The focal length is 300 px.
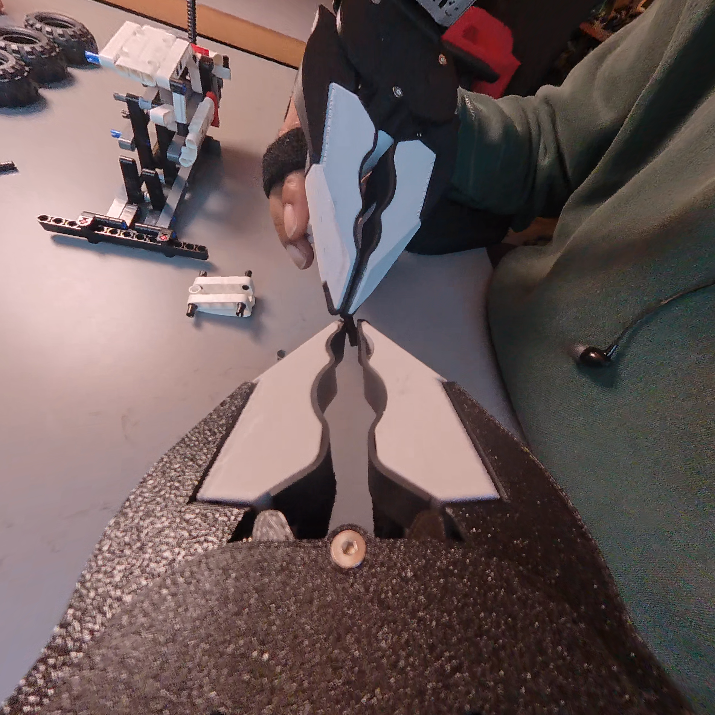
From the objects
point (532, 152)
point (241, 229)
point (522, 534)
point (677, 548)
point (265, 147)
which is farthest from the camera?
point (265, 147)

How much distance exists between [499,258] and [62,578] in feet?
1.38

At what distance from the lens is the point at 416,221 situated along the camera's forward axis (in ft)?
0.52

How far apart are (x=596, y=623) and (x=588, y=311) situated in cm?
20.5

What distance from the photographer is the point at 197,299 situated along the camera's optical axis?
0.20m

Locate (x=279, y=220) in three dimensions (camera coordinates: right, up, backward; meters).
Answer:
(-0.045, 0.079, -0.173)

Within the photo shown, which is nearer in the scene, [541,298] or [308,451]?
[308,451]

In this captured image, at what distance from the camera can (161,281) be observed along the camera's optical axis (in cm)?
21.3

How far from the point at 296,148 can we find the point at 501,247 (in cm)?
29.6

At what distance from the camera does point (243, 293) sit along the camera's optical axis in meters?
0.21

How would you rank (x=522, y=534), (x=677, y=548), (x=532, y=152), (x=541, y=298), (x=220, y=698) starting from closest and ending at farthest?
(x=220, y=698)
(x=522, y=534)
(x=677, y=548)
(x=541, y=298)
(x=532, y=152)

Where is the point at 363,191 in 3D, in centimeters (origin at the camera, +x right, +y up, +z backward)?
(0.4, 10.2, -18.5)

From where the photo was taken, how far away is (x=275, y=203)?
0.567ft

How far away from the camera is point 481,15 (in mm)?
723

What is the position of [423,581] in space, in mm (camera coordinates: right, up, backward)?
(10, -36, -48)

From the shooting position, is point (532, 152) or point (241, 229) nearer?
point (241, 229)

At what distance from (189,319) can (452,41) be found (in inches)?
38.12

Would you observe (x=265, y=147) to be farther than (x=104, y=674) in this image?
Yes

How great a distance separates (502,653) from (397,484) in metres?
0.03

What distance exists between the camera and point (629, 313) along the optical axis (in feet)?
0.59

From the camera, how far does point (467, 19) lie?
72.7cm

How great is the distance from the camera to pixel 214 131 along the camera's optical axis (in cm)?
32.8

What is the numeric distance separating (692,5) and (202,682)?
0.38 meters
